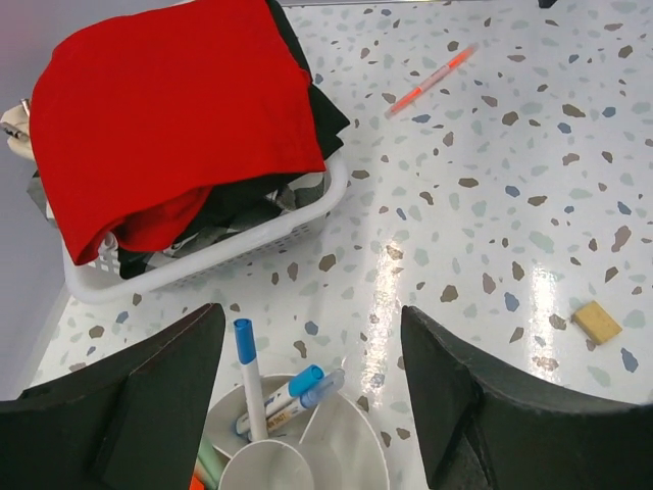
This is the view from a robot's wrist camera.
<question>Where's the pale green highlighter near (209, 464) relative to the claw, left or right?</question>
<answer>left</answer>
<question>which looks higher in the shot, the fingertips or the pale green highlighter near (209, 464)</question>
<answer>the fingertips</answer>
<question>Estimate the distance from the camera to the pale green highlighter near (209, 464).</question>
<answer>0.269 metres</answer>
